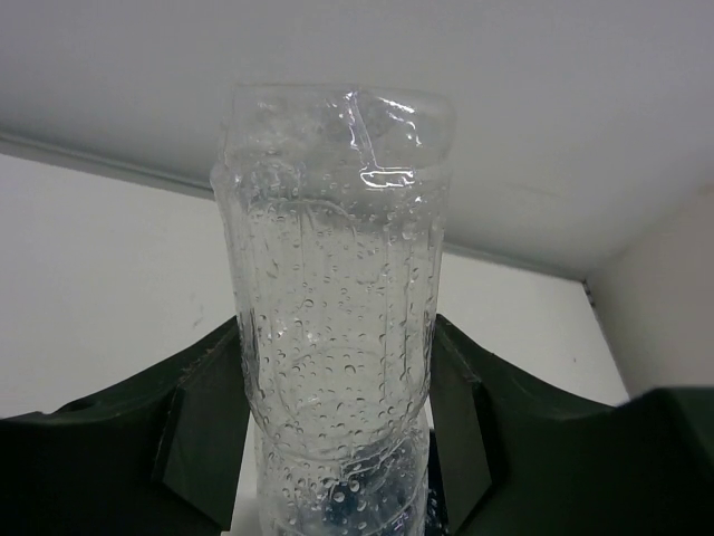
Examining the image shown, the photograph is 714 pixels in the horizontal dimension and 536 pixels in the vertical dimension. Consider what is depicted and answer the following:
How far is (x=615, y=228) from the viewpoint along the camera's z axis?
0.865 meters

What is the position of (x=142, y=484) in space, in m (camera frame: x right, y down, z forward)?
(-0.034, 0.034, 0.068)

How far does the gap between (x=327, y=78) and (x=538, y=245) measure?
1.797 ft

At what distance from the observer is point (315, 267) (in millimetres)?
139

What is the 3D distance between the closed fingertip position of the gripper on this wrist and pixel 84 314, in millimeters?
484

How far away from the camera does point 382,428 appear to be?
0.140 metres

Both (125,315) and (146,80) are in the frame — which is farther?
(146,80)

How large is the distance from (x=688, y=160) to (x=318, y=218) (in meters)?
0.846

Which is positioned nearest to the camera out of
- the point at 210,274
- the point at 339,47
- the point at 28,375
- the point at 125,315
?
the point at 28,375

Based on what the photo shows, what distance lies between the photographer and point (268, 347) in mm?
135

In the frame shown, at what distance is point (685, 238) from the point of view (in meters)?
0.811

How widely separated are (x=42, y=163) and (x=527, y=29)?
68.0 centimetres

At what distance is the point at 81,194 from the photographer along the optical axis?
1.968ft

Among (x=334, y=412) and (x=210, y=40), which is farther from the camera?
(x=210, y=40)

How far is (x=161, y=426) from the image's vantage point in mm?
74

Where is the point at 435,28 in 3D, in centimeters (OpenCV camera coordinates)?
(9.5, -30.5, 55.2)

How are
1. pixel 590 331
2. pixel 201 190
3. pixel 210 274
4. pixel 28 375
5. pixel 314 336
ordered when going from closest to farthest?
1. pixel 314 336
2. pixel 28 375
3. pixel 210 274
4. pixel 201 190
5. pixel 590 331

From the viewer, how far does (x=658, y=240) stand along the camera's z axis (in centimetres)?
86.0

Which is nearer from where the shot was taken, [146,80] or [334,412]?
[334,412]

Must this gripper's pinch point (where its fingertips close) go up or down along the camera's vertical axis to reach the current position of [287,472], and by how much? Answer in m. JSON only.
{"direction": "down", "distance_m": 0.047}

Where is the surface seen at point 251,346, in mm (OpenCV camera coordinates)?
(-33, 23, 131)

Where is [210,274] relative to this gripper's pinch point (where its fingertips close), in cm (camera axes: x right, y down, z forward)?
(-20.2, -1.1, 45.6)

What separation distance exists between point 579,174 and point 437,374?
0.749m

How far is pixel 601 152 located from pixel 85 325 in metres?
0.794

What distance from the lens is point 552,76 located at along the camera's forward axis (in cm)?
61.0

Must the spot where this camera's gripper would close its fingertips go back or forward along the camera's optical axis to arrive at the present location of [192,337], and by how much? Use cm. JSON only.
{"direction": "forward", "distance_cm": 39.5}

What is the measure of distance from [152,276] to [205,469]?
533mm
